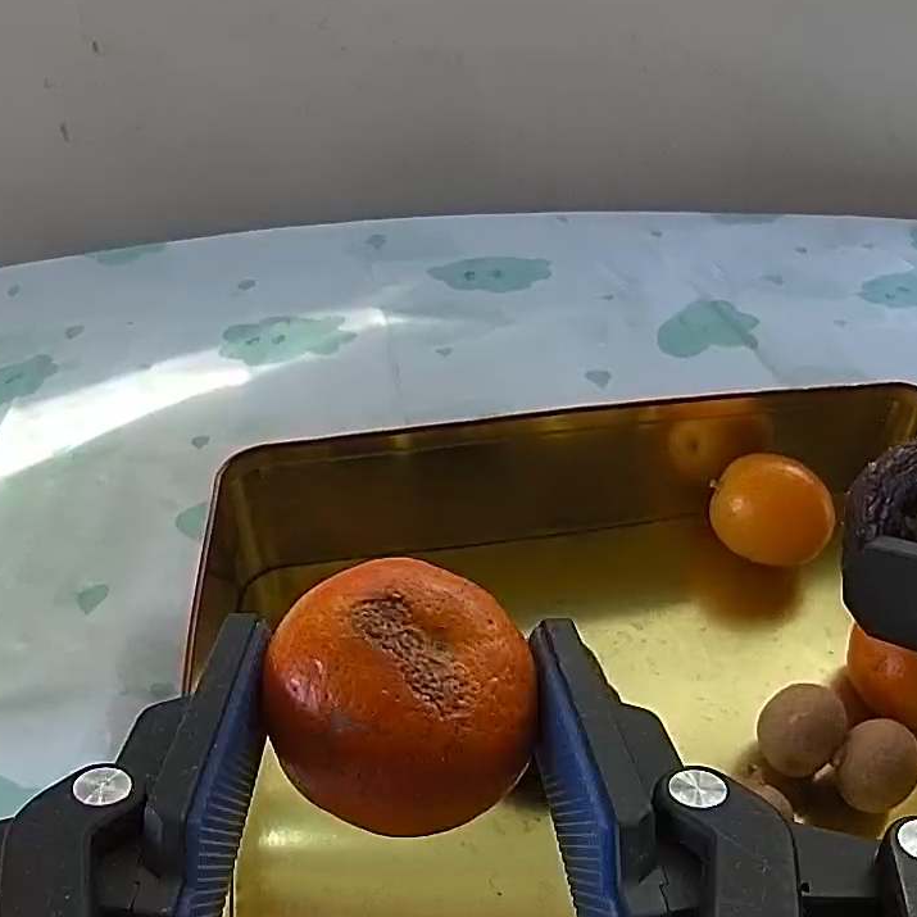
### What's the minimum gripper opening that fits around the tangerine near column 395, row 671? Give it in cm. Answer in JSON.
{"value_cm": 3.8}

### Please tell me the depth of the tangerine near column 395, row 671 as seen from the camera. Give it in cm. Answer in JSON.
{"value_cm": 10.0}

